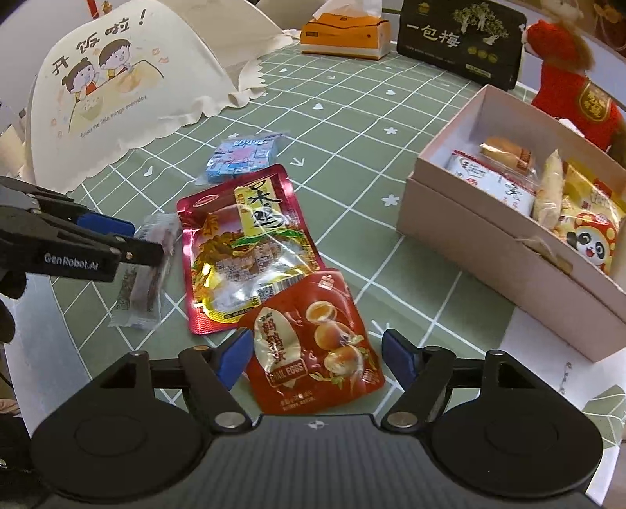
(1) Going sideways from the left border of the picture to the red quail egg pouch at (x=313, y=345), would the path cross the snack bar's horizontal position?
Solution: Yes
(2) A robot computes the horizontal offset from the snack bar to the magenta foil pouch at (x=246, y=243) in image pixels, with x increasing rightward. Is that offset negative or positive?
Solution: Positive
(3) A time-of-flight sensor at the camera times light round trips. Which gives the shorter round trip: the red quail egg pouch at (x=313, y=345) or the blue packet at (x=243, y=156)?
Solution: The red quail egg pouch
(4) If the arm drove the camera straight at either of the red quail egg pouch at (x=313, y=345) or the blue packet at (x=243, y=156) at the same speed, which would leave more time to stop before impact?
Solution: The blue packet
